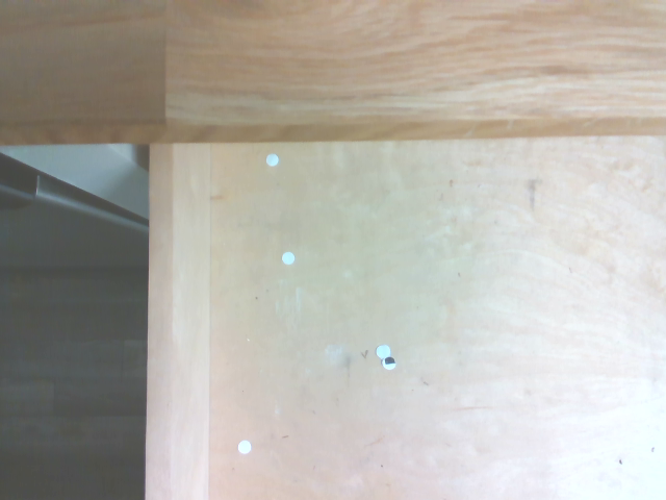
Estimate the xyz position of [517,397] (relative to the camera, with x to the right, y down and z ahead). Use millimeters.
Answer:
(112, 93, 387)

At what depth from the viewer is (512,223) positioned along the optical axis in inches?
15.40

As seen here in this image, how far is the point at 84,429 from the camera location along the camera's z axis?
50.52 inches

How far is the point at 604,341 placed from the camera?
389 millimetres

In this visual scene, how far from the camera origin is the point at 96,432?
1283 mm

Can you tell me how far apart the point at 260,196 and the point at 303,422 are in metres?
0.141

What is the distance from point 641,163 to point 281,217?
22.5 centimetres

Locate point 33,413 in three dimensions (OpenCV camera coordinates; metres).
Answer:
(-0.605, 0.340, 1.283)

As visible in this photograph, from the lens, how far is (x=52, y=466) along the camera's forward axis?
4.196ft

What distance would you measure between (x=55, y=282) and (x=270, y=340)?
41.12 inches

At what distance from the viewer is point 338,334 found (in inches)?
15.32

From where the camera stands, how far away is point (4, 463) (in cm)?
127.8

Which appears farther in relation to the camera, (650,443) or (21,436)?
(21,436)

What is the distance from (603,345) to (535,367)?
1.70 inches

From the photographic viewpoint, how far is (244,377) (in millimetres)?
388

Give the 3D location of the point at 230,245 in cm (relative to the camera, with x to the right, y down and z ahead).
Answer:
(-6.4, 0.1, 39.1)

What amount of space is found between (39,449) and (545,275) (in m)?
1.212

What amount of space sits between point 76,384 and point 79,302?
0.545ft

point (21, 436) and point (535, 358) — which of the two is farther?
point (21, 436)

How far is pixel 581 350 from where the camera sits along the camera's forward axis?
1.275ft
